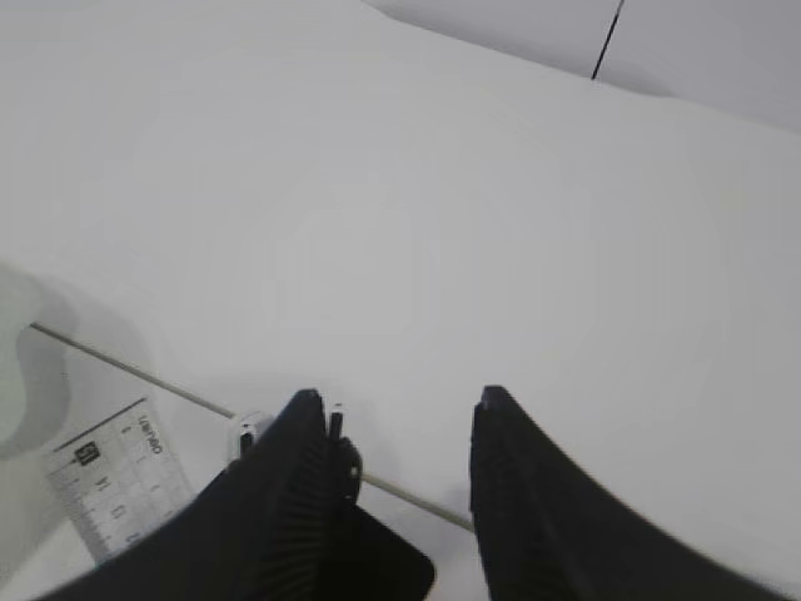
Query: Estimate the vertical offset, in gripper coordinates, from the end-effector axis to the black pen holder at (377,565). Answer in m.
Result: down 0.089 meters
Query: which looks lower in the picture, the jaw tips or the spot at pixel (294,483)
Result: the spot at pixel (294,483)
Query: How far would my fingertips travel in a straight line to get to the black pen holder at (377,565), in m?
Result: 0.097 meters
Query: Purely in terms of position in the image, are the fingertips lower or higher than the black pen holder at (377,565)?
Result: higher
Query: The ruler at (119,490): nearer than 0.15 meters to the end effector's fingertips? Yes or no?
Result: yes
